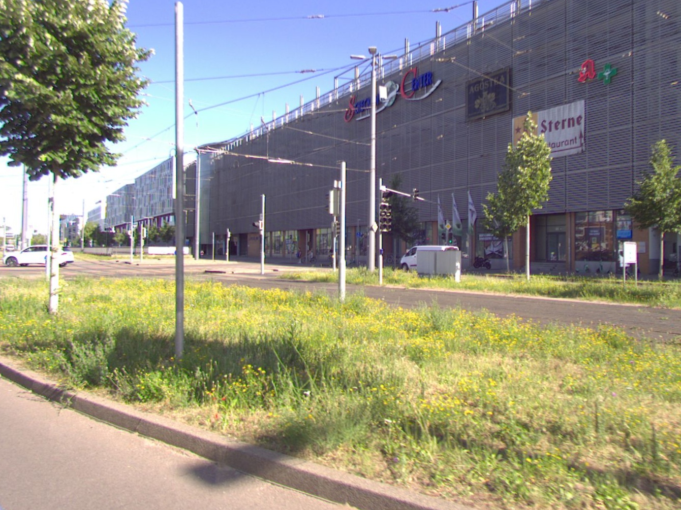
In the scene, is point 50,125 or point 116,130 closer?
point 50,125

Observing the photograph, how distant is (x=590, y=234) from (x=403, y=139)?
25758mm

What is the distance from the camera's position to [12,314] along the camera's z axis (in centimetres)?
924

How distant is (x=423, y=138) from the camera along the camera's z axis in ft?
201

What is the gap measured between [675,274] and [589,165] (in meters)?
10.1

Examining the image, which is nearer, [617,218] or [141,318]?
[141,318]

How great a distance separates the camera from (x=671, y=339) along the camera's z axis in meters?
8.87

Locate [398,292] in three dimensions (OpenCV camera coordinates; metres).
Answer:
(2.38, 1.45, 20.61)

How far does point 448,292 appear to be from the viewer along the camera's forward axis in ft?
63.9

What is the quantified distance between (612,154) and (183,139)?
38.0 metres

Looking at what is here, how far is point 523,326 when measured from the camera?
31.9ft

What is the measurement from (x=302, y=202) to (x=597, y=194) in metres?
48.9

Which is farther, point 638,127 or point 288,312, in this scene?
point 638,127

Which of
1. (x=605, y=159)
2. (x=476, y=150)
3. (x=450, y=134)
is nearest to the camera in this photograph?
(x=605, y=159)

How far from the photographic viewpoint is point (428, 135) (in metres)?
59.4

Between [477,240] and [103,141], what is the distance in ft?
137

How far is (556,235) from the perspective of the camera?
43.0 m

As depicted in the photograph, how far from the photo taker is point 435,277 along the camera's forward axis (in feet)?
75.1

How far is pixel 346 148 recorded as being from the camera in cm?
6822

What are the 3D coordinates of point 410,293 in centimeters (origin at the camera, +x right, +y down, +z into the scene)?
(278, 143, 1968)

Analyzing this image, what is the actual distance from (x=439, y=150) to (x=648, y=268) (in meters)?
23.7

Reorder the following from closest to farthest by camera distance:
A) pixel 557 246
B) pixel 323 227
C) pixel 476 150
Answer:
pixel 557 246 → pixel 476 150 → pixel 323 227

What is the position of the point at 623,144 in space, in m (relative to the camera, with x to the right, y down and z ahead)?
(20.41, -7.75, 35.17)
